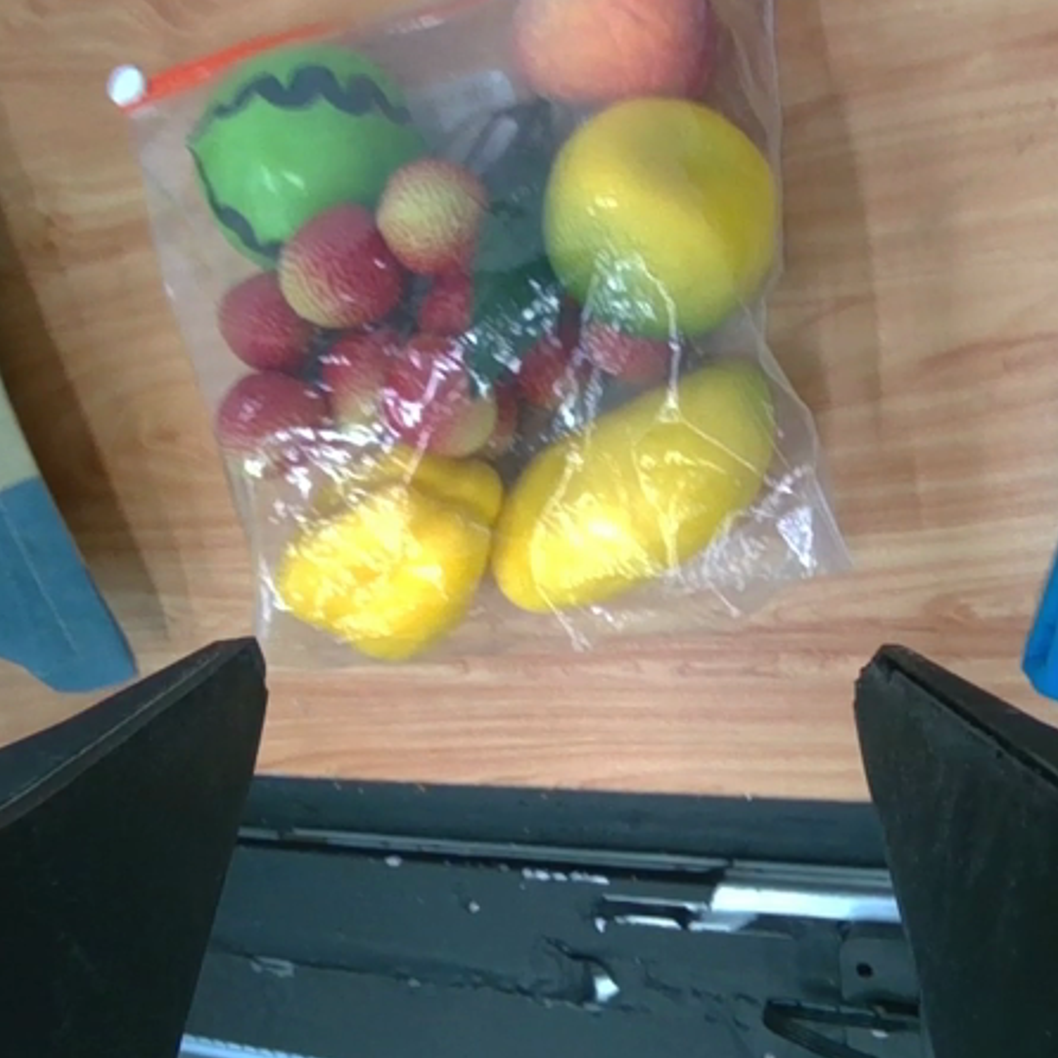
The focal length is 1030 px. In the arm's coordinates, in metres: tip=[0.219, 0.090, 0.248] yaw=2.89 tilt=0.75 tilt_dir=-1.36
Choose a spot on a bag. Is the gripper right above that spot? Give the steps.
Bag: pixel (468, 179)
Where the gripper would land: (798, 463)
Gap right in the image ≈ -0.106 m
Gap up in the image ≈ 0.091 m
Image right, in the arm's axes = (cos(yaw), sin(yaw)) = (cos(2.89), sin(2.89)) = (-0.969, 0.249)
Image up, in the arm's axes = (-sin(yaw), cos(yaw)) = (-0.249, -0.969)
Move = gap right · image right + gap up · image up = -0.106 · (-0.969, 0.249) + 0.091 · (-0.249, -0.969) = (0.080, -0.115) m
New position = tip + move = (0.219, 0.090) + (0.080, -0.115) = (0.299, -0.025) m
Distance to move = √(0.080² + (-0.115)²) = 0.140 m
Lined up (within 0.02 m)? 0.140 ≥ 0.02, so no
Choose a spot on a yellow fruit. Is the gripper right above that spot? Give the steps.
Yellow fruit: pixel (629, 496)
Where the gripper would land: (798, 463)
Gap right in the image ≈ -0.048 m
Gap up in the image ≈ -0.009 m
Image right, in the arm's axes = (cos(yaw), sin(yaw)) = (cos(2.89), sin(2.89)) = (-0.969, 0.249)
Image up, in the arm's axes = (-sin(yaw), cos(yaw)) = (-0.249, -0.969)
Move = gap right · image right + gap up · image up = -0.048 · (-0.969, 0.249) + (-0.009) · (-0.249, -0.969) = (0.049, -0.003) m
New position = tip + move = (0.219, 0.090) + (0.049, -0.003) = (0.268, 0.087) m
Distance to move = √(0.049² + (-0.003)²) = 0.049 m
Lined up (within 0.02 m)? 0.049 ≥ 0.02, so no
